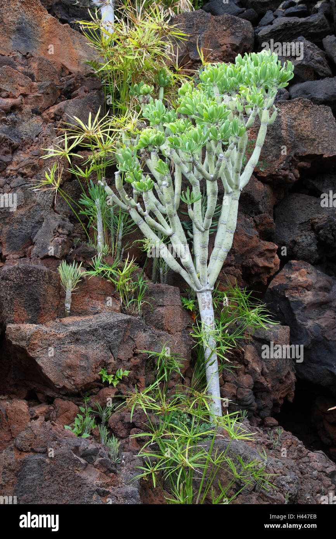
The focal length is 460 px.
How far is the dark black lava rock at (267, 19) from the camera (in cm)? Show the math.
Opposite edges: (271, 10), (259, 26)
Real size ≈ 33.4 cm
Size in the image = √((271 - 259)² + (26 - 10)²) = 20 px
Distance from the camera = focal length × real size / size in the image = 460 × 33.4 / 20 = 768.2 cm
